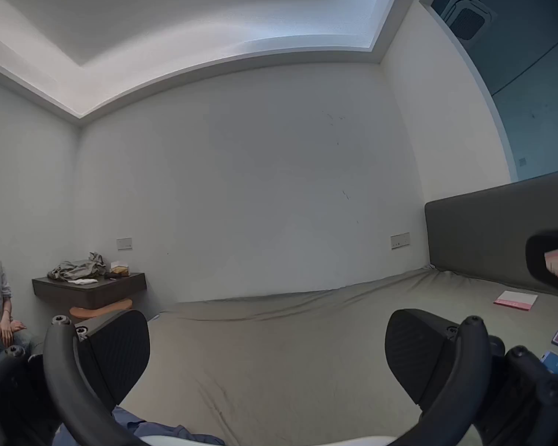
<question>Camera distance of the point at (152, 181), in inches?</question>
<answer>Somewhere near 58.0 inches.</answer>
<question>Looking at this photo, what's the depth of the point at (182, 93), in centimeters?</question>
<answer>That's 148.9 centimeters.</answer>
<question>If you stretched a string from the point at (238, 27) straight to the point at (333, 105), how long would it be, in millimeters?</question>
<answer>Somewhere around 1137 millimeters.</answer>
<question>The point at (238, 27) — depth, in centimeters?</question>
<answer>128.6 centimeters from the camera.</answer>
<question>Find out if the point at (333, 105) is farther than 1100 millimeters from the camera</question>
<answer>yes</answer>
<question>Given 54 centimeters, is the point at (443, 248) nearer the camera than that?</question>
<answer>no</answer>
